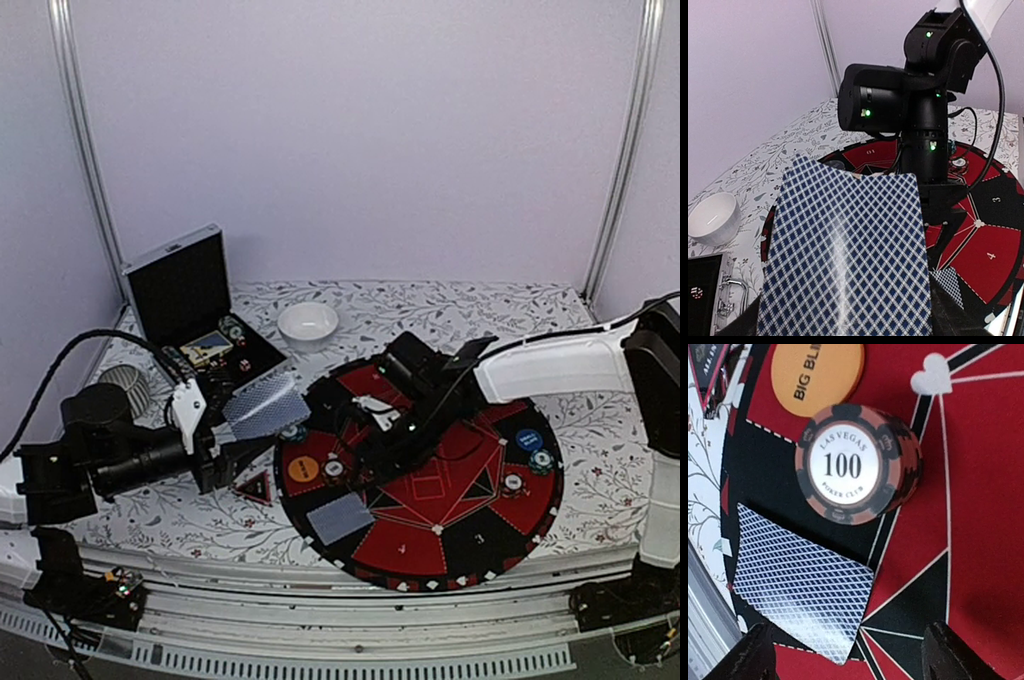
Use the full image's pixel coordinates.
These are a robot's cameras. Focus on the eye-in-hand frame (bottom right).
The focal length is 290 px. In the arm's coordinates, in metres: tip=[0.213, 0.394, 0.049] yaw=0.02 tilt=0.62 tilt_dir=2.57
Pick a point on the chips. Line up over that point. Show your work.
Chips: at (856, 463)
Spot straight below the gripper: (884, 601)
Error right in the image ~ 0.001 m
Error up in the image ~ 0.060 m
Image right, in the arm's axes = (cos(yaw), sin(yaw)) = (cos(0.02), sin(0.02)) = (1.000, 0.020)
Image up, in the arm's axes = (-sin(yaw), cos(yaw)) = (-0.020, 1.000)
Move = error right * image right + error up * image up = 0.001 * (1.000, 0.020) + 0.060 * (-0.020, 1.000) = (0.000, 0.060) m
Goal = tip + move = (0.213, 0.394) + (0.000, 0.060) = (0.213, 0.454) m
Length of the move = sqrt(0.000**2 + 0.060**2) = 0.060 m
Lined up already (within 0.02 m)? 0.060 >= 0.02, so no
